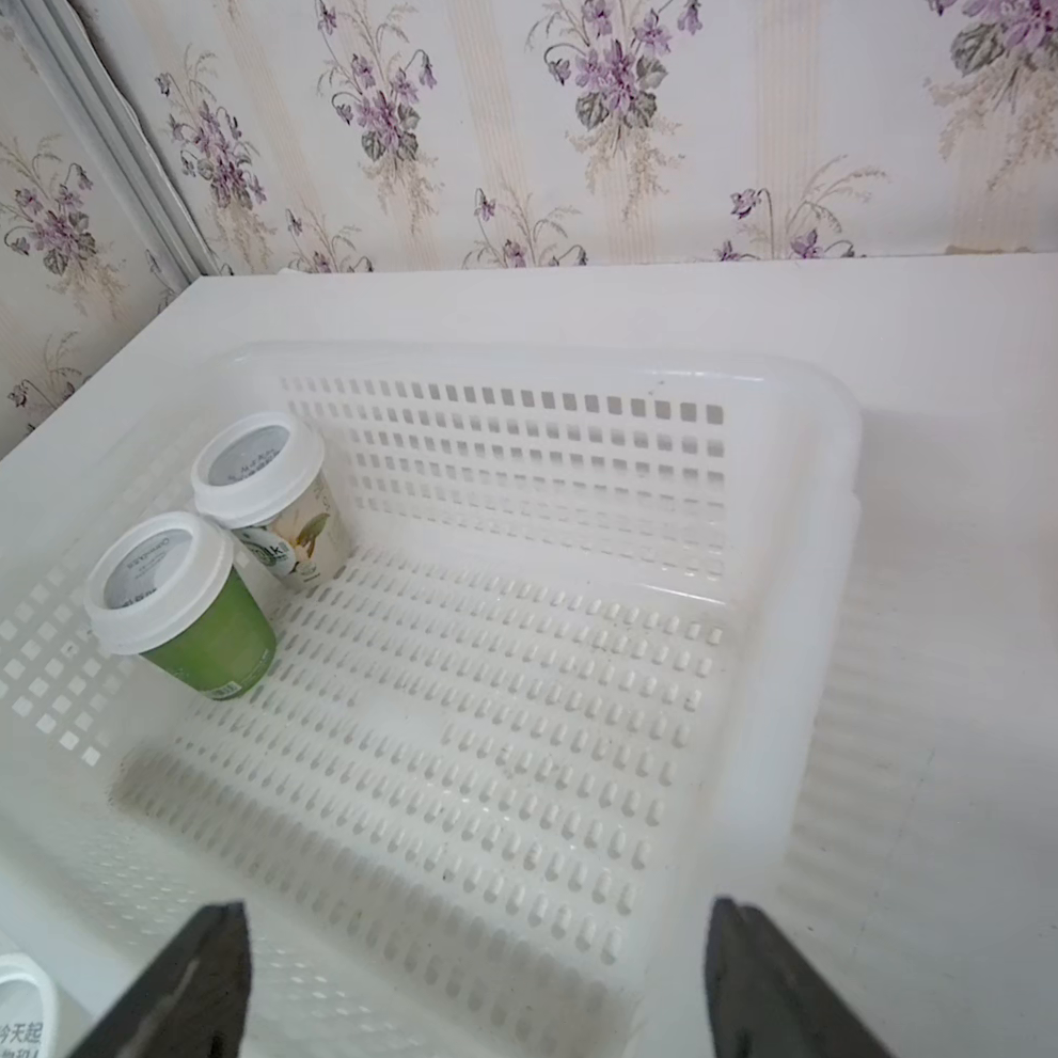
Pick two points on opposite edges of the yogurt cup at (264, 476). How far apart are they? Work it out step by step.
Actual span: about 9.7 cm
Endpoints: (216, 436), (351, 551)
Span in the image = sqrt((351 - 216)^2 + (551 - 436)^2) = 177 px
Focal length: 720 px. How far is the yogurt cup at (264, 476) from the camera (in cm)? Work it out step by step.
Distance = focal length * actual span / span in the image = 720 * 9.7 / 177 = 39.5 cm
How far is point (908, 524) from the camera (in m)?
0.33
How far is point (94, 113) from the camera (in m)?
0.73
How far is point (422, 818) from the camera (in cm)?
30.7
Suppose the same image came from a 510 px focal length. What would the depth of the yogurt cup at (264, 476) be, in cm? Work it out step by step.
Distance = focal length * actual span / span in the image = 510 * 9.7 / 177 = 27.9 cm
